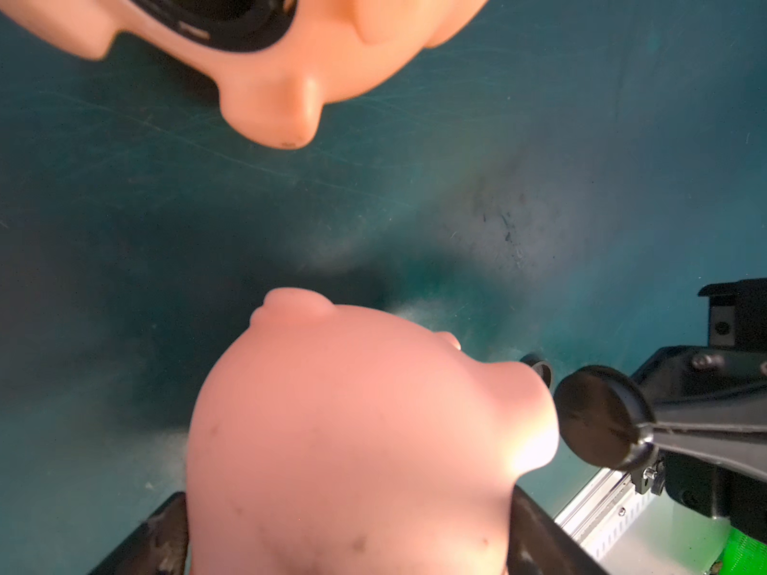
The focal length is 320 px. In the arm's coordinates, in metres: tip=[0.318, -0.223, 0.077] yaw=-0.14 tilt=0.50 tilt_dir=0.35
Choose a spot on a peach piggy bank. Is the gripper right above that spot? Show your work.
Peach piggy bank: pixel (364, 444)
Spot straight below the gripper: (284, 383)
Error right in the image ≈ -0.004 m
Error up in the image ≈ 0.026 m (measured parallel to the ground, though from here the point appears below the landing spot)
Image right, in the arm's axes = (cos(yaw), sin(yaw)) = (cos(-0.14), sin(-0.14)) = (0.990, -0.140)
Image up, in the arm's axes = (-sin(yaw), cos(yaw)) = (0.140, 0.990)
Move = error right · image right + error up · image up = -0.004 · (0.990, -0.140) + 0.026 · (0.140, 0.990) = (0.000, 0.026) m
Goal = tip + move = (0.318, -0.223) + (0.000, 0.026) = (0.318, -0.197) m
Distance to move = √(0.000² + 0.026²) = 0.026 m
Lined up (within 0.02 m)? 0.026 ≥ 0.02, so no
